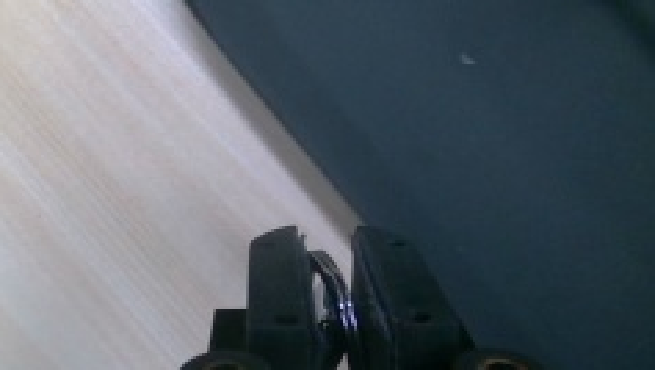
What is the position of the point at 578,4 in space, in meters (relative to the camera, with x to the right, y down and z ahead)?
(0.077, -0.055, 0.200)

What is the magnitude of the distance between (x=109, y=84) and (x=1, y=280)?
0.247 ft

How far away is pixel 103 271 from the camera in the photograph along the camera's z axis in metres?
0.192

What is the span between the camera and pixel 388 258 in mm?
99

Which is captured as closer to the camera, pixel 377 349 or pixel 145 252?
pixel 377 349

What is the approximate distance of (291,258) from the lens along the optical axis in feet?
0.331

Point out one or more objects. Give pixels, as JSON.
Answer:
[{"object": "small metal ring", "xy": [330, 307]}]

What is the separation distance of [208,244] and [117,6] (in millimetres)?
83

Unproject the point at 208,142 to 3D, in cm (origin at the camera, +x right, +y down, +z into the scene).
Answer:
(-3.9, -1.4, 19.5)

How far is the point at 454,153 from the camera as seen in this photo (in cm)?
19.8

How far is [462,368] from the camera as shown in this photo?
73 mm

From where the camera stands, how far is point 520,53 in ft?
0.652

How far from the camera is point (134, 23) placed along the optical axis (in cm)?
19.5

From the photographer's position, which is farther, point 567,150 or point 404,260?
point 567,150

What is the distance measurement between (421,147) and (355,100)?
0.026 metres

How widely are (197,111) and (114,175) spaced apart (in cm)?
3.4

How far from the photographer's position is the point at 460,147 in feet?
0.649

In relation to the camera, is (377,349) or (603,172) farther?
(603,172)
